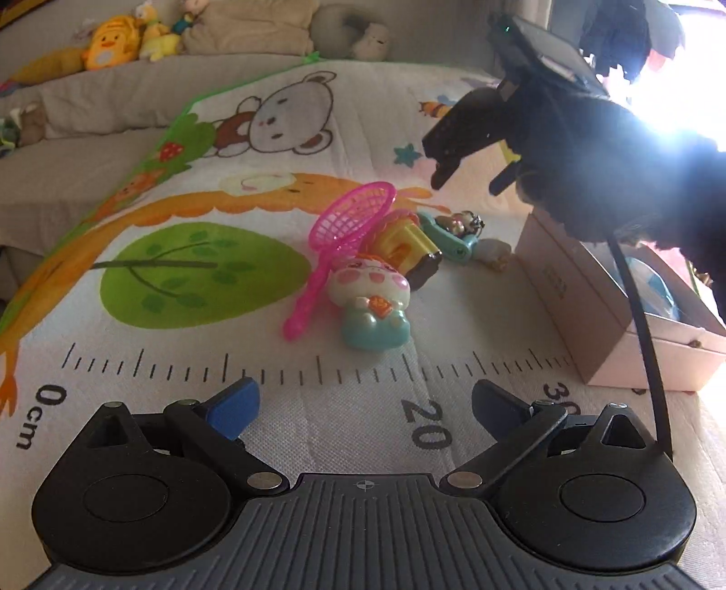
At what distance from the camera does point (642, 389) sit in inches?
8.08

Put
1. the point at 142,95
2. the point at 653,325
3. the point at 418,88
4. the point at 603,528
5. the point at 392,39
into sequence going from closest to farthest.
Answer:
the point at 603,528 → the point at 653,325 → the point at 418,88 → the point at 142,95 → the point at 392,39

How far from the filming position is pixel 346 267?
0.677 ft

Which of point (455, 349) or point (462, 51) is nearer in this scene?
point (455, 349)

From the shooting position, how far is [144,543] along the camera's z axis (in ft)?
0.117

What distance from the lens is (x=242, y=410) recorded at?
11.8 centimetres

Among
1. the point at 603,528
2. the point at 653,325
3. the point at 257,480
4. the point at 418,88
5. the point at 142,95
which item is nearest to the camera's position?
the point at 603,528

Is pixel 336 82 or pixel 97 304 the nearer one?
pixel 97 304

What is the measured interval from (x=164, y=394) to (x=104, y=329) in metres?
0.070

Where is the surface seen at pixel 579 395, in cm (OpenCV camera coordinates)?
(14.7, 6.5, 19.3)

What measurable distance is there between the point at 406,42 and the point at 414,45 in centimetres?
3.1

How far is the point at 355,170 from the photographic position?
0.506m

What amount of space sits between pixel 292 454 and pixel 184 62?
126.4 centimetres

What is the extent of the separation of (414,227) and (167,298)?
0.181 meters

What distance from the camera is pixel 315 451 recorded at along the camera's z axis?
0.138 m

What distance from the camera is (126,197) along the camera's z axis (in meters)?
0.469

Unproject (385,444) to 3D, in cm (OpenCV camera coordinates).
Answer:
(1.0, 6.7, 14.8)

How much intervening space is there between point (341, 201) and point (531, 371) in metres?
0.193

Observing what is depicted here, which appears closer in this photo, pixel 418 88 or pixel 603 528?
pixel 603 528

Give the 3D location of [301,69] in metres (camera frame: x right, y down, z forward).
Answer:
(-0.134, -0.485, 0.585)

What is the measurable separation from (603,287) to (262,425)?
0.235 metres

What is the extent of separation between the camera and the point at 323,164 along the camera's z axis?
51.7 cm

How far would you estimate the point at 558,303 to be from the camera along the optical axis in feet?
0.840
